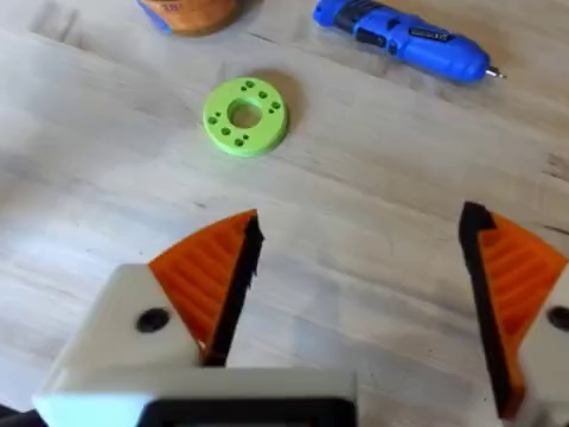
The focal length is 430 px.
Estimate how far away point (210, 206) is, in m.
0.463
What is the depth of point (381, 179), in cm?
48.0
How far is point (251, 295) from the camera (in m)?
0.442
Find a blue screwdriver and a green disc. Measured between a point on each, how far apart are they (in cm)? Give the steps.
Blue screwdriver: at (430, 48), depth ≈ 47.1 cm
Green disc: at (243, 94), depth ≈ 47.7 cm
Difference across the image ≈ 21.0 cm
Depth difference = 47.7 − 47.1 = 0.6 cm
Straight-line distance = √(difference across the image² + depth difference²) = √(21.0² + 0.6²) = 21.0 cm
